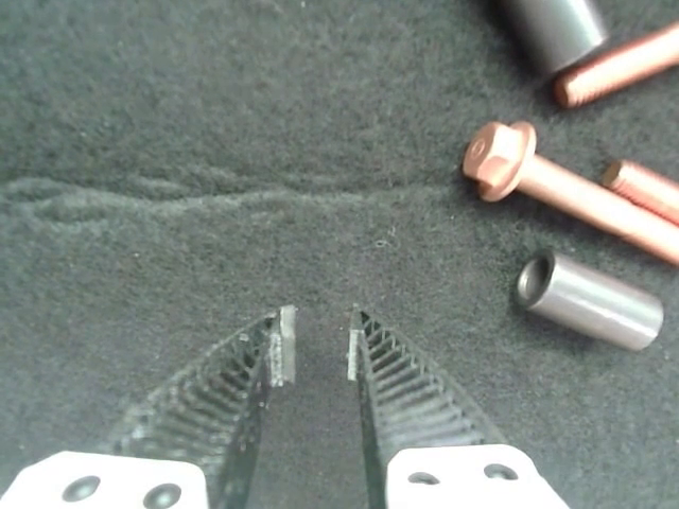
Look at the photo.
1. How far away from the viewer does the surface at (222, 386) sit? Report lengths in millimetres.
98
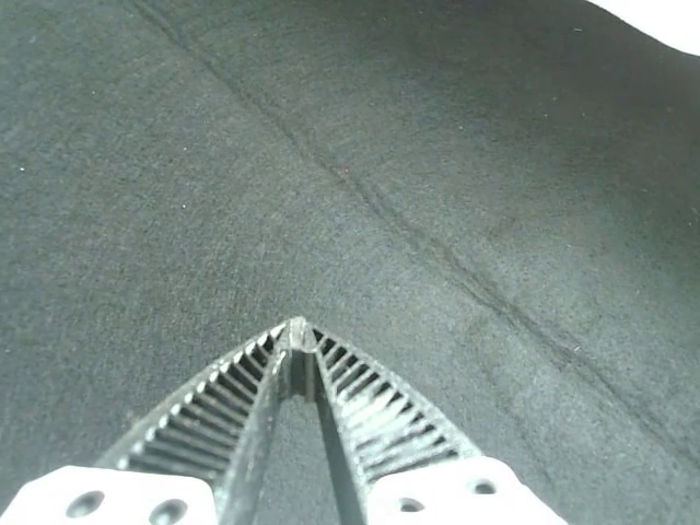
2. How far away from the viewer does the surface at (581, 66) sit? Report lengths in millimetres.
288
